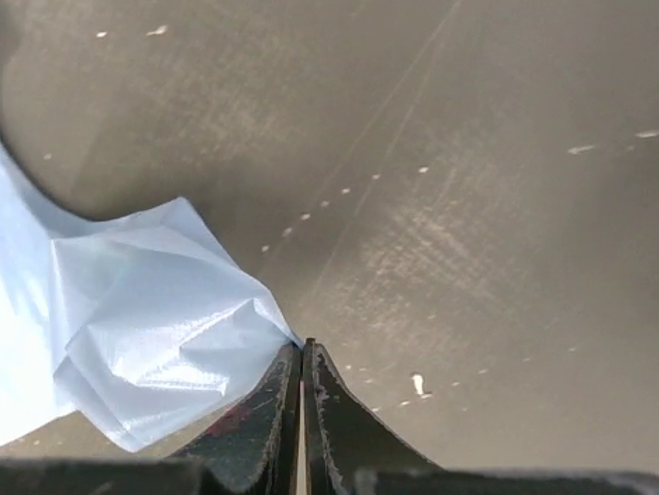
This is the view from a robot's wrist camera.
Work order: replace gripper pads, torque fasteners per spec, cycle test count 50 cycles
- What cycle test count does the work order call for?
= 50 cycles
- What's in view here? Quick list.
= Dark gripper jaws, pale bluish-white sheet-like material, scuffed grey-brown surface
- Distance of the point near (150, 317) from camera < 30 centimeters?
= Yes
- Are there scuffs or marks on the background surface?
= Yes, it has pale scratches and small white chips or specks.
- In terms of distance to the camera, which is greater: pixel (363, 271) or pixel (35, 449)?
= pixel (35, 449)
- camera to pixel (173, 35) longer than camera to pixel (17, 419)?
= No
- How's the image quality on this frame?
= A bit soft, but well lit
